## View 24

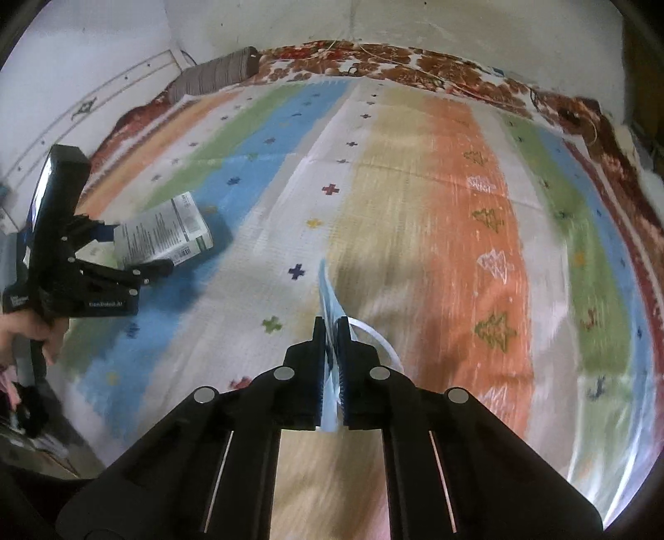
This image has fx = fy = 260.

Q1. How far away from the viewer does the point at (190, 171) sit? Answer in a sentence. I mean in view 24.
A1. The camera is separated from the point at (190, 171) by 14.3 inches.

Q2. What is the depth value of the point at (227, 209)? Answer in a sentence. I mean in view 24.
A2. As far as I can tell, the point at (227, 209) is 11.4 inches from the camera.

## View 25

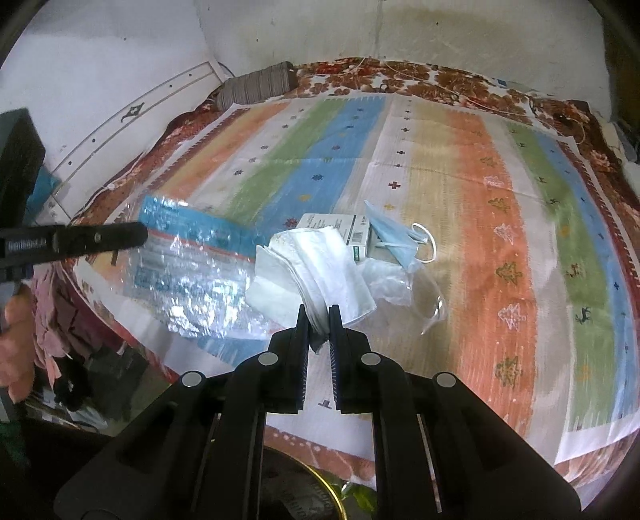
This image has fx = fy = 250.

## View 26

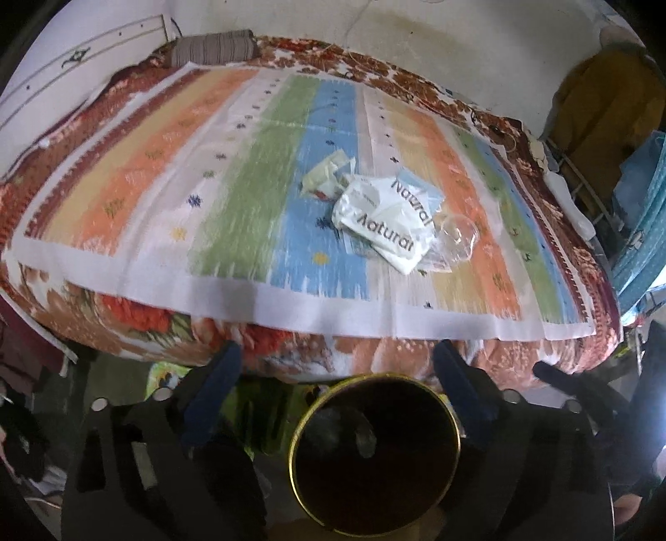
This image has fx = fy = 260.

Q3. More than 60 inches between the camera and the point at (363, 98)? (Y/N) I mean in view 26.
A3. N

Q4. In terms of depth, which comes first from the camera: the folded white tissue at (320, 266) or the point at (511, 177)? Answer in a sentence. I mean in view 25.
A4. Comparing how far the folded white tissue at (320, 266) and the point at (511, 177) are from the camera, the nearer is the folded white tissue at (320, 266).

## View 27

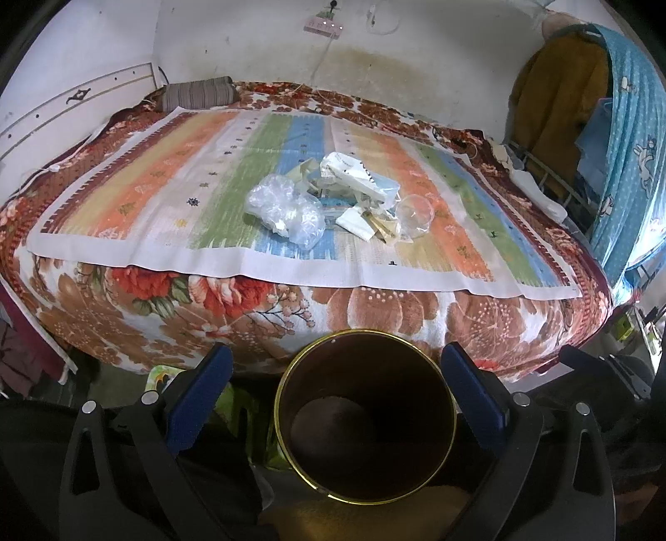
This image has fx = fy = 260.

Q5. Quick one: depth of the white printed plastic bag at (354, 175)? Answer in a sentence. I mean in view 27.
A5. The distance between the lens and the white printed plastic bag at (354, 175) is 15.6 inches.

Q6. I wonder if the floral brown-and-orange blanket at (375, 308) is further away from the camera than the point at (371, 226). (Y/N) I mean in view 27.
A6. N

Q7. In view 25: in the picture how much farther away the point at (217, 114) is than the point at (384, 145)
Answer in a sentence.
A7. Relative to the camera, the point at (217, 114) is deeper than the point at (384, 145) by 15.5 inches.

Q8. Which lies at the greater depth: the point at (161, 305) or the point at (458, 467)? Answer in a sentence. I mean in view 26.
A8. Of the point at (161, 305) and the point at (458, 467), the more distant from the viewpoint is the point at (458, 467).

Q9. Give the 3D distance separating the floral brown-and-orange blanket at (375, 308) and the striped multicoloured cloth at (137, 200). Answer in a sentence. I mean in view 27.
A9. Going straight from the floral brown-and-orange blanket at (375, 308) to the striped multicoloured cloth at (137, 200) covers 17.9 inches.

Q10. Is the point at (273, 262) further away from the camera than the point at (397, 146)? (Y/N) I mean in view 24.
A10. N

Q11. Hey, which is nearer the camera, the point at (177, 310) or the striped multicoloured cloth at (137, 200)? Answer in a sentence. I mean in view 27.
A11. The point at (177, 310) and the striped multicoloured cloth at (137, 200) differ in depth, and the closer of them is the point at (177, 310).

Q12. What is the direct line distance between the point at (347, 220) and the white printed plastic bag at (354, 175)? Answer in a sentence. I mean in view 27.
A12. The vector from the point at (347, 220) to the white printed plastic bag at (354, 175) has a length of 3.1 inches.

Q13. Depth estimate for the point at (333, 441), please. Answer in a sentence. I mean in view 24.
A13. The point at (333, 441) appears at a camera distance of 5.6 inches.

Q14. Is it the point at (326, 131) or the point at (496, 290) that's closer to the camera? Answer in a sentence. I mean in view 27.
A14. For the point at (326, 131) versus the point at (496, 290), closer to the camera is the point at (496, 290).

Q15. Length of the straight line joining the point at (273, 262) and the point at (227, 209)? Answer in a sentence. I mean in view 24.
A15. The Euclidean distance from the point at (273, 262) to the point at (227, 209) measures 4.3 inches.

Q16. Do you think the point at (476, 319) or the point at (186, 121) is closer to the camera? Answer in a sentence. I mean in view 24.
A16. For the point at (476, 319) versus the point at (186, 121), closer to the camera is the point at (476, 319).

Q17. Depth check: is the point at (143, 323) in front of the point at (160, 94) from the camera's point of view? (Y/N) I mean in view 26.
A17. Y

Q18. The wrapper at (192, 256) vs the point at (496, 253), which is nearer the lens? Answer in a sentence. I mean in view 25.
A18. Of the two, the wrapper at (192, 256) and the point at (496, 253), the one nearest the camera is the wrapper at (192, 256).

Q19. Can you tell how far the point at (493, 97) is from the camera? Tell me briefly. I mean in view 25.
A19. The point at (493, 97) sits 22.5 inches from the camera.

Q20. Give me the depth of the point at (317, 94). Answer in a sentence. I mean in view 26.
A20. The distance between the lens and the point at (317, 94) is 23.9 inches.

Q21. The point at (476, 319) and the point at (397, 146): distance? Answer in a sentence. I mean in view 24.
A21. The point at (476, 319) and the point at (397, 146) sit about 10.7 inches from each other.

